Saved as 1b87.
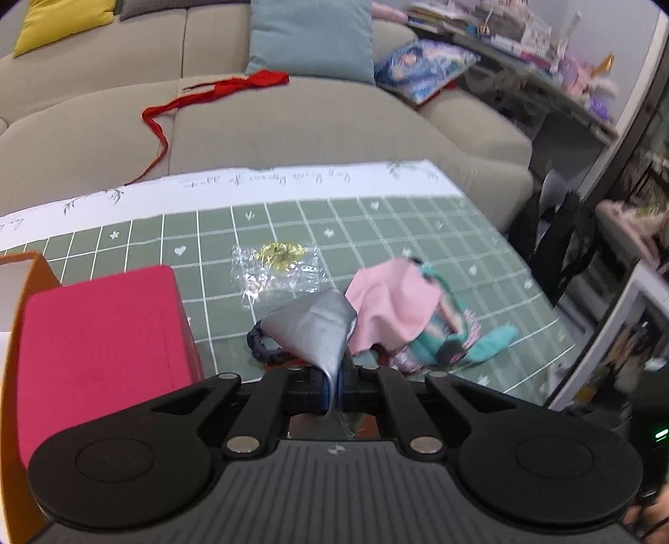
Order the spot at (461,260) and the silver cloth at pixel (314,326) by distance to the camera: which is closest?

silver cloth at pixel (314,326)

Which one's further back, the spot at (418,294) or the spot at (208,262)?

spot at (208,262)

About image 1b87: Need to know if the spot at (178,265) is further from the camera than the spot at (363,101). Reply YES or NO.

NO

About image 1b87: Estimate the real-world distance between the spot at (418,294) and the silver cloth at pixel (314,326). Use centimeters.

16.4

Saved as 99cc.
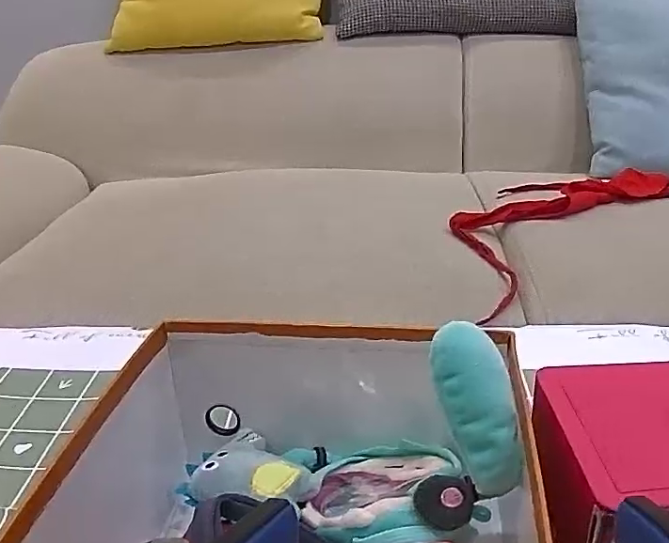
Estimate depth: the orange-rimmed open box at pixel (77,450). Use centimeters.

30.6

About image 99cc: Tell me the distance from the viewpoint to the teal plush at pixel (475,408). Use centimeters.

31.1

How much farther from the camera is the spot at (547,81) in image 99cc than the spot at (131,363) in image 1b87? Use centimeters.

112.5

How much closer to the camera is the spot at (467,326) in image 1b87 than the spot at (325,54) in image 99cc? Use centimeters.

99.5

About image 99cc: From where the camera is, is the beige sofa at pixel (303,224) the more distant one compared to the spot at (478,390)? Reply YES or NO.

YES

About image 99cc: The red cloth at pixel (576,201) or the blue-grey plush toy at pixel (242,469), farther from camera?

red cloth

